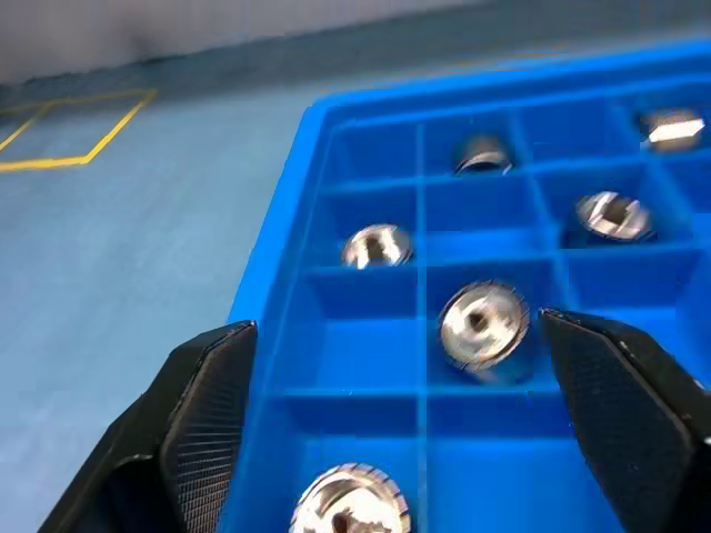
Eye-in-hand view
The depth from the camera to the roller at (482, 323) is 0.168 m.
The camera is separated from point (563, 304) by 0.164 m.
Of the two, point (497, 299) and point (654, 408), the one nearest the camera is point (654, 408).
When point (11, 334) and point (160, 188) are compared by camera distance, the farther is point (160, 188).
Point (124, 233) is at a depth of 0.341 m.
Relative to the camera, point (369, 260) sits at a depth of 0.205 m.
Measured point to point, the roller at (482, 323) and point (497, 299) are 0.012 m apart.
